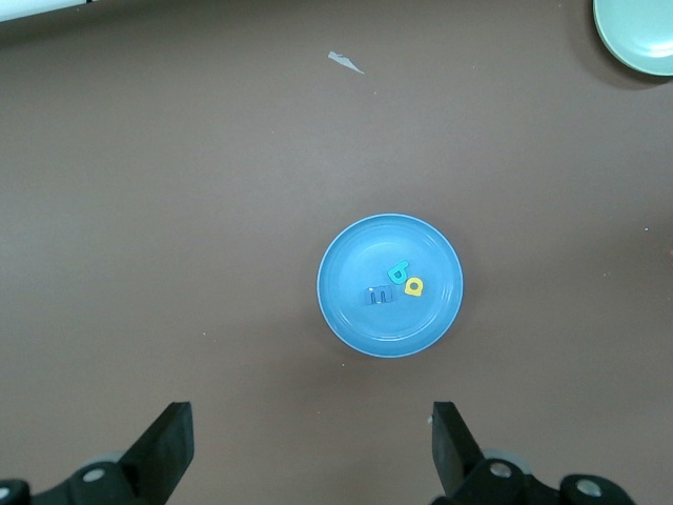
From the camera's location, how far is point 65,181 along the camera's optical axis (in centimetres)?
57.4

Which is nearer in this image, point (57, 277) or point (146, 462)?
point (146, 462)

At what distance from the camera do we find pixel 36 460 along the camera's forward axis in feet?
2.005

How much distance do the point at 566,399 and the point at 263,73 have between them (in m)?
0.628

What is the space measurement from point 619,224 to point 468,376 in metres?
0.298

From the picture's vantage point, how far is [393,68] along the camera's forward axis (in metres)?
0.550

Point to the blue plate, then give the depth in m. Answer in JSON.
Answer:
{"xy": [358, 329], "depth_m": 0.569}

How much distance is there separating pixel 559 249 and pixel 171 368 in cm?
58.0

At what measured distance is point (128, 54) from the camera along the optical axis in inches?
21.95

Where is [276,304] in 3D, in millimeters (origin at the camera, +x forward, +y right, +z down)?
(581, -91, 68)

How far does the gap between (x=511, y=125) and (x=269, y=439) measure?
56.3 centimetres

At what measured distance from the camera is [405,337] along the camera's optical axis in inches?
22.35

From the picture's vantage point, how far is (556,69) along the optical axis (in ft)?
1.788

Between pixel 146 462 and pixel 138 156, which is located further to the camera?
pixel 138 156

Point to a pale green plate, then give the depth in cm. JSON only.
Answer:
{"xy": [641, 32], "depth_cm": 53.2}

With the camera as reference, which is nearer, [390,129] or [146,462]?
[146,462]

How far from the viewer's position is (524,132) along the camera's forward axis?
0.553 metres

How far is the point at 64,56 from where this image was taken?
0.560 m

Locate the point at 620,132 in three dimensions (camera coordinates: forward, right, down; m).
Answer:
(0.550, 0.383, -0.170)
